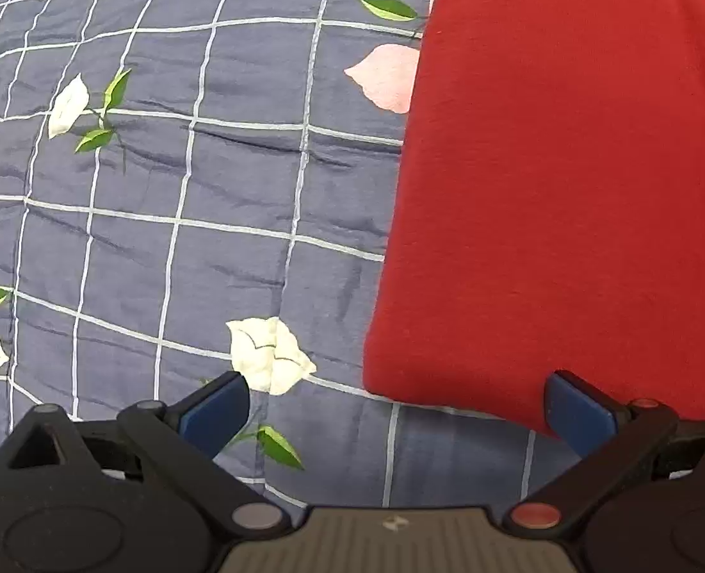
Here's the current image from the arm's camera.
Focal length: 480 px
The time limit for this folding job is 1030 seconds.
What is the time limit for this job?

1030 seconds

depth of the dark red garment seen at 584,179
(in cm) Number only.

18.3

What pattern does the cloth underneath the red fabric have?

It has white grid lines with scattered pale flowers or petals and green leaves.

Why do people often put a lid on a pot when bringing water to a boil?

A lid traps heat and steam, so the water boils sooner.

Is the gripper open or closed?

It is open.

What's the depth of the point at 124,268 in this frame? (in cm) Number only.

26.6

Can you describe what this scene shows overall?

A piece of red fabric with neat edges lies on a blue-grey bedspread or similar cloth with white grid lines and printed flowers and leaves. A dark two-fingered gripper with blue pads reaches in from the bottom of the view.

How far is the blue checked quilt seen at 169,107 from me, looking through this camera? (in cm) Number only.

26.8

